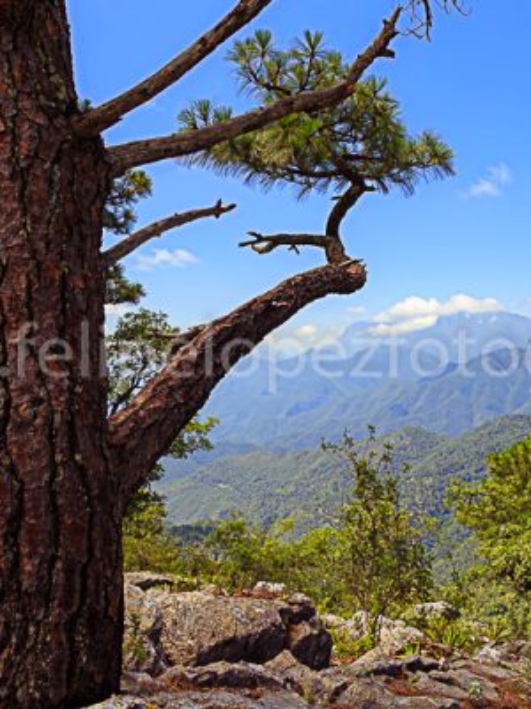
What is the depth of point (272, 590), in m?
5.22
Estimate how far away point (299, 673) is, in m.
3.06
